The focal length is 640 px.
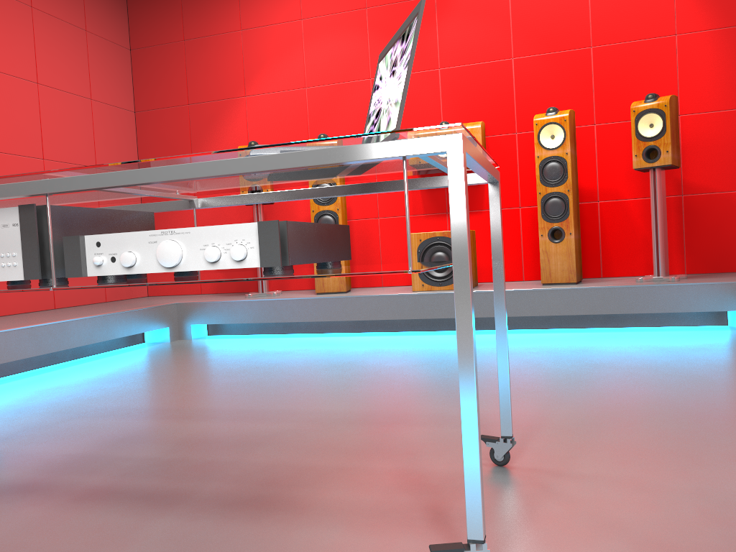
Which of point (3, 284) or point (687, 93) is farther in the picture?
point (687, 93)

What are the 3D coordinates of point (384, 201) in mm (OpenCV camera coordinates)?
(117, -536, 4592)

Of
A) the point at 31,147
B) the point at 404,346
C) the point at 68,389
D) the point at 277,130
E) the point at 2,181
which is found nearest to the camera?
the point at 2,181

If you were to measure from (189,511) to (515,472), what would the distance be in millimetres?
708

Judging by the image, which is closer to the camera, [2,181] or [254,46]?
[2,181]

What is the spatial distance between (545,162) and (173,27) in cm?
315

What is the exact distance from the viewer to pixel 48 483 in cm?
154

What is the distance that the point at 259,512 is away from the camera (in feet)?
4.21

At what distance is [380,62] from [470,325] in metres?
0.80

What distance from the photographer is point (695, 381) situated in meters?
2.20

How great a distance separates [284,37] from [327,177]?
12.1ft

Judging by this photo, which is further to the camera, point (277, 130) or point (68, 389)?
point (277, 130)

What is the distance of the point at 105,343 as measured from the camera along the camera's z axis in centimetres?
386

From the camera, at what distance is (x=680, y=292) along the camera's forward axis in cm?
333

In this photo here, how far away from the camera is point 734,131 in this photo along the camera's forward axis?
154 inches

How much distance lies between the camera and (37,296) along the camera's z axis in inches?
163

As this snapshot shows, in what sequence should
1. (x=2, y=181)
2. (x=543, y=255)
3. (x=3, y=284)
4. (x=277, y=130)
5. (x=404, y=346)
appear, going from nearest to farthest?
(x=2, y=181) < (x=3, y=284) < (x=404, y=346) < (x=543, y=255) < (x=277, y=130)

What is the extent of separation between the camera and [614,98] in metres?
4.10

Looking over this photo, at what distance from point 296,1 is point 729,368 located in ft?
12.5

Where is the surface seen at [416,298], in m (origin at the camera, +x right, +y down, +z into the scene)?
(0.29, 0.13, 3.75)

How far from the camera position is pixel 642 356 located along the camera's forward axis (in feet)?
8.86

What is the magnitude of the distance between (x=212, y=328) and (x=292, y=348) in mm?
1059

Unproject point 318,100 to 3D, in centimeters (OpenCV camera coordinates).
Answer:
(-36, -129, 470)
